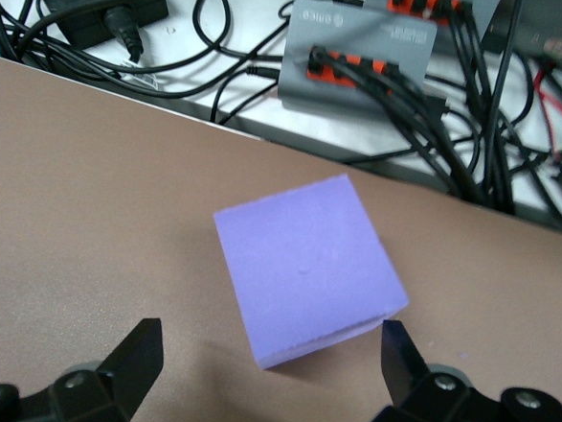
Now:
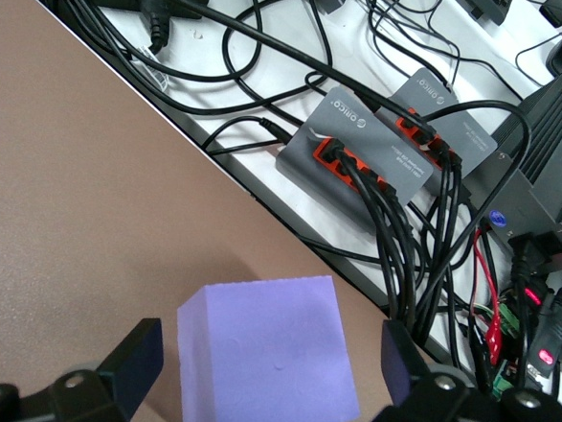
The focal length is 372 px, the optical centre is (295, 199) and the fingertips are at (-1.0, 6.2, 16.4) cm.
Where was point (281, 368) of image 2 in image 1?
[306, 271]
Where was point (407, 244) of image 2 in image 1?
[430, 113]
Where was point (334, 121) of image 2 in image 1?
[310, 32]
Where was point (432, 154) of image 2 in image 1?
[436, 16]
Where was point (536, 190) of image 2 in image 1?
out of view
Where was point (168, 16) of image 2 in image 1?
[134, 25]
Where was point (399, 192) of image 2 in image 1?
[404, 66]
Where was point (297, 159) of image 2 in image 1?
[295, 88]
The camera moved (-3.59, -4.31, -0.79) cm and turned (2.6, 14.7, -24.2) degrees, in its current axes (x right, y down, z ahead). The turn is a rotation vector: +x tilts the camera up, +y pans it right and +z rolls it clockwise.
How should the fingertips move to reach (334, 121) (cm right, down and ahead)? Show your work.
Same point in image 1: (310, 32)
Lens distortion: small
Corrected for the turn = (310, 32) rotated by (-2.6, -14.7, 24.2) degrees = (280, 52)
Shift in y = 52 - 121 = -69 px
Pixels from centre = 52 - 199 = -147 px
Depth = (focal length × move down - pixels from centre × move ahead) / shift = (372 × (-4.31) - (-147) × (-0.79)) / (-69) = (-1603.32 - 116.13) / (-69) = -1719.45 / (-69) = 24.9 cm
Right of the camera = (x - centre x) × depth / focal length = (334 - 295) × 24.9 / 372 = 2.6 cm
Down from the camera = (y - centre y) × depth / focal length = (121 - 199) × 24.9 / 372 = -5.2 cm
From the fingertips = (right, down, depth) - fingertips = (2.6, -5.2, 24.9) - (-1.0, 6.2, 16.4) = (3.6, -11.4, 8.5) cm
Would closing now pinch that exact spot? no
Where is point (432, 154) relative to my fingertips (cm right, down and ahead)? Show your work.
Same point in image 1: (436, 16)
Lens distortion: small
Corrected for the turn = (436, 16) rotated by (-2.6, -14.7, 24.2) degrees = (388, 97)
Shift in y = 97 - 154 = -57 px
Pixels from centre = 97 - 199 = -102 px
Depth = (focal length × move down - pixels from centre × move ahead) / shift = (372 × (-4.31) - (-102) × (-0.79)) / (-57) = (-1603.32 - 80.58) / (-57) = -1683.9 / (-57) = 29.5 cm
Right of the camera = (x - centre x) × depth / focal length = (432 - 295) × 29.5 / 372 = 10.9 cm
Down from the camera = (y - centre y) × depth / focal length = (154 - 199) × 29.5 / 372 = -3.6 cm
From the fingertips = (right, down, depth) - fingertips = (10.9, -3.6, 29.5) - (-1.0, 6.2, 16.4) = (11.9, -9.8, 13.1) cm
Would closing now pinch that exact spot? no
